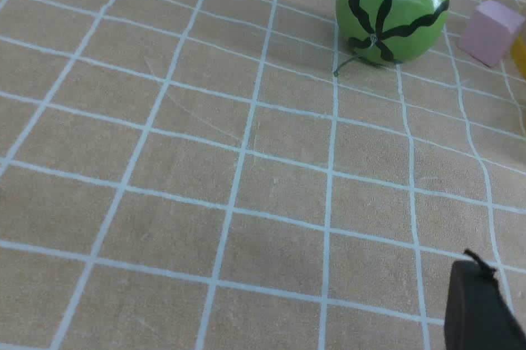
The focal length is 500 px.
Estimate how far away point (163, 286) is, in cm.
20.1
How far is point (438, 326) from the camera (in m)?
0.23
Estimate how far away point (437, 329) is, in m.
0.23
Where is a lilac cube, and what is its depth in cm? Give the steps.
Pixel: (493, 27)
Edges: (474, 57), (506, 6)
Span in the image = √((506 - 474)² + (57 - 6)²) = 60 px
True span ≈ 4.7 cm
Distance from the camera = focal length · true span / span in the image = 500 · 4.7 / 60 = 39.2 cm
